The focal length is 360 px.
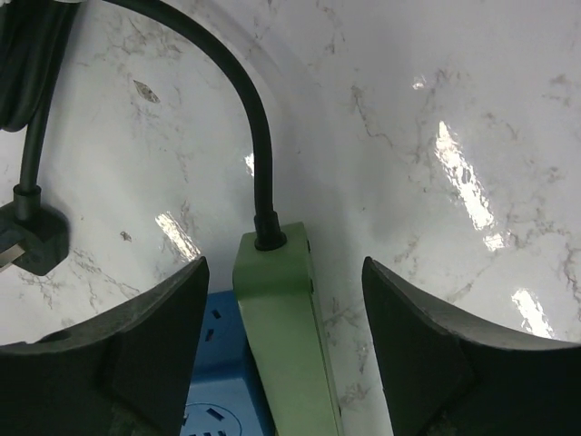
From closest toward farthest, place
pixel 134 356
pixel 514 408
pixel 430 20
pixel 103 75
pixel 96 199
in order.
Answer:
1. pixel 514 408
2. pixel 134 356
3. pixel 430 20
4. pixel 103 75
5. pixel 96 199

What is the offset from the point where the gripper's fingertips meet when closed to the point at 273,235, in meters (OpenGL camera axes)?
(-0.004, 0.014, 0.008)

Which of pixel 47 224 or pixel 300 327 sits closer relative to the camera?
pixel 300 327

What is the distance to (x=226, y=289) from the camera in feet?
0.643

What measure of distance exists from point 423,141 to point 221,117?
85mm

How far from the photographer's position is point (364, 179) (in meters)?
0.153

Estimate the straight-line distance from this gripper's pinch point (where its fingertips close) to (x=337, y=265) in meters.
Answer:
0.037

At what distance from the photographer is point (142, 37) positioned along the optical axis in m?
0.147

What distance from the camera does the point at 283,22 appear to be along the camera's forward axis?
134mm

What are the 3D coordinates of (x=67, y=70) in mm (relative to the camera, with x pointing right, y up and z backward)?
(-101, 68, -160)

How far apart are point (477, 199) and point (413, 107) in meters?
0.047

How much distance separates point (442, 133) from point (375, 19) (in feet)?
0.162

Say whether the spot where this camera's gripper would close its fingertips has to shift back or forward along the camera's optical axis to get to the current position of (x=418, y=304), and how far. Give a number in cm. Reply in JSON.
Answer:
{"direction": "back", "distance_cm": 5.4}

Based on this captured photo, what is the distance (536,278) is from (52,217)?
0.805 ft

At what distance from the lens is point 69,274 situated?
218mm

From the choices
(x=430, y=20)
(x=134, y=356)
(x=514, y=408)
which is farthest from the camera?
(x=430, y=20)

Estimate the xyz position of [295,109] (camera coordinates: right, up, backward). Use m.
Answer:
(0.003, 0.045, -0.147)

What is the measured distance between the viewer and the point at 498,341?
0.066 metres

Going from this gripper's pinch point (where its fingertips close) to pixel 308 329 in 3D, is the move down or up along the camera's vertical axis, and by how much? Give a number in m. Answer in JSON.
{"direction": "down", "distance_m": 0.020}

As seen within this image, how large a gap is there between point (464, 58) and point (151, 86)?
127 millimetres

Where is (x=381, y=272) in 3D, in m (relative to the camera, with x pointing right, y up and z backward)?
(0.033, -0.019, -0.125)

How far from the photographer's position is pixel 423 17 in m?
0.124

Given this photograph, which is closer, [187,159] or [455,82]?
[455,82]

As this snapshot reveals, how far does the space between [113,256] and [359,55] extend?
0.167 m

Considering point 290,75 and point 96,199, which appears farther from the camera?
point 96,199

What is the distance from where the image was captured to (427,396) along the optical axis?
0.080m

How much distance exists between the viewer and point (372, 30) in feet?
0.422
